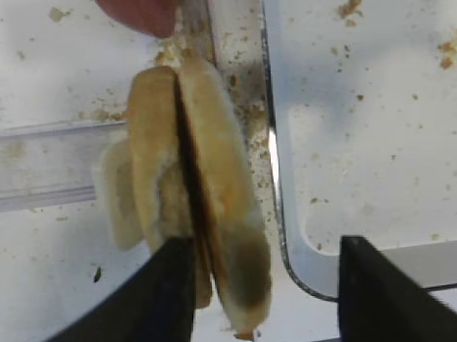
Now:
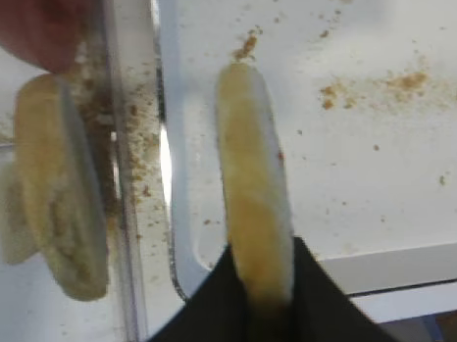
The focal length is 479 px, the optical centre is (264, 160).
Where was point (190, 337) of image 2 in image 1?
on the gripper
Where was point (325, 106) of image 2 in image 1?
[443, 65]
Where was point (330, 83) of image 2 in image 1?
[449, 38]
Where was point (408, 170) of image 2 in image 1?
out of view
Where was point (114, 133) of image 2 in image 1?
hidden
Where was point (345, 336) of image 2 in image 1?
on the gripper
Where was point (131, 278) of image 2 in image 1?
hidden
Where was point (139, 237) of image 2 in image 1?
hidden
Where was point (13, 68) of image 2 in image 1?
[112, 42]
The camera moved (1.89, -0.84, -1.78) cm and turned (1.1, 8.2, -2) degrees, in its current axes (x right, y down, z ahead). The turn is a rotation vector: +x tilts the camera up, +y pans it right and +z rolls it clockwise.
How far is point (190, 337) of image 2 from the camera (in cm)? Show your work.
Match in image 1: it moves with the camera, so can't triangulate
Depth ≈ 7.3 cm
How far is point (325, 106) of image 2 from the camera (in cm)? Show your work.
Match in image 1: (443, 65)
Lens distortion: small
Without the rotation = (443, 65) rotated by (-1.1, -8.2, 2) degrees = (371, 83)
Parallax in x = 371 − 325 = 46 px
Pixels from centre = 371 − 264 = 107 px
Depth = (focal length × move right − pixels from centre × move ahead) / parallax = (479 × 1.89 − 107 × (-1.78)) / 46 = (905.31 − (-190.46)) / 46 = 1095.77 / 46 = 23.8 cm
